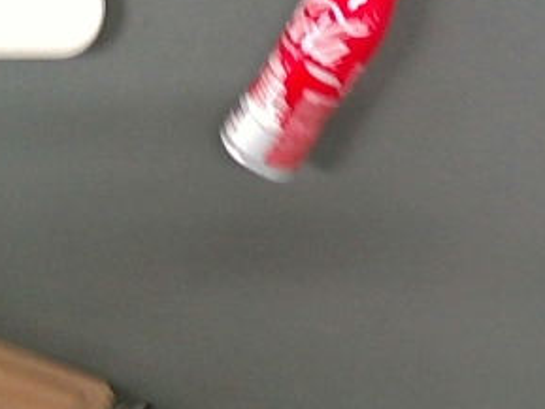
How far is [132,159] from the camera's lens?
530mm

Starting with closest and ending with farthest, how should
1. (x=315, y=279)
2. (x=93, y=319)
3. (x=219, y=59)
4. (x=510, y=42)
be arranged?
(x=510, y=42), (x=219, y=59), (x=315, y=279), (x=93, y=319)

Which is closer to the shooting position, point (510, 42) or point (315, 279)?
point (510, 42)

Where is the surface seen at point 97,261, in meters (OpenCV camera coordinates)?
(-0.125, 0.040, 0.565)

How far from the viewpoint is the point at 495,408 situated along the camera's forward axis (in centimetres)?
52.8

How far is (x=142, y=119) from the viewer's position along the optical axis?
20.37 inches

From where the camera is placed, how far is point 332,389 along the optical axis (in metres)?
0.555

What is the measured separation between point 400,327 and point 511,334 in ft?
0.263

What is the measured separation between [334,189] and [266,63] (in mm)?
96

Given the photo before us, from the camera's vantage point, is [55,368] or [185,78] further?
[55,368]

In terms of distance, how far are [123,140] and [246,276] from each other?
0.128 meters

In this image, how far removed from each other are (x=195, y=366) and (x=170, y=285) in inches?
2.70

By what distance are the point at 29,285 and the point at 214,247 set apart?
5.88 inches

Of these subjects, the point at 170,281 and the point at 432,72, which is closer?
the point at 432,72

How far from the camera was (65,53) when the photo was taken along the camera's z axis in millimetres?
512

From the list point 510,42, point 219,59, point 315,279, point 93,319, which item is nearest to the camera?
point 510,42

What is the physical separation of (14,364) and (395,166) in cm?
32.2

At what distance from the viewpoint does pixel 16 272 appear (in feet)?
1.920

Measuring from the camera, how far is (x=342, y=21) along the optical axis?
40.8 cm

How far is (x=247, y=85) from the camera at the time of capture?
0.491 metres

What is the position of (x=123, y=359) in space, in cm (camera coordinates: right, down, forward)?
(-11.0, 11.7, 58.9)

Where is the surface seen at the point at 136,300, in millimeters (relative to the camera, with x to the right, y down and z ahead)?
(-97, 70, 569)

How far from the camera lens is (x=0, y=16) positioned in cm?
51.3
